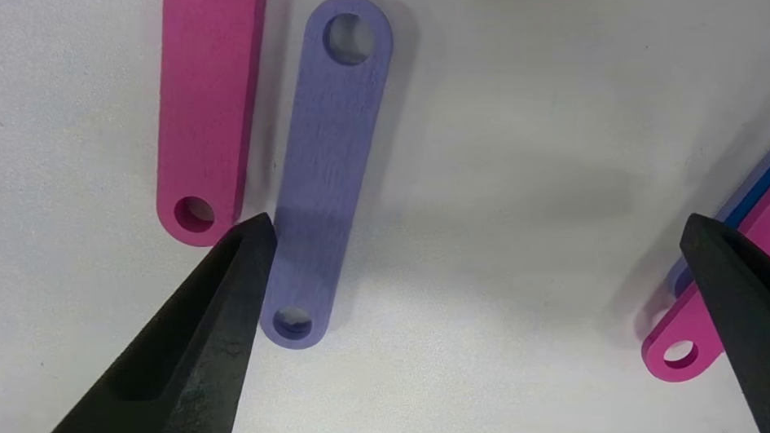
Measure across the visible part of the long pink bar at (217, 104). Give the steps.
Physical size ≈ 1.9 cm
Edge pixels: (160, 101), (253, 106)
Size in the image = √((253 − 160)² + (106 − 101)²) = 93 px
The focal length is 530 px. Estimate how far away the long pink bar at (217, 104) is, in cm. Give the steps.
Depth = focal length × physical size / size in the image = 530 × 1.9 / 93 = 10.8 cm
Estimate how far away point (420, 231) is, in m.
0.134
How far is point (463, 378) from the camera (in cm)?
15.5
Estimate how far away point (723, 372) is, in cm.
15.9
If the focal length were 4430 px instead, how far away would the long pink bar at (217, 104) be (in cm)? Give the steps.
Depth = focal length × physical size / size in the image = 4430 × 1.9 / 93 = 90.5 cm
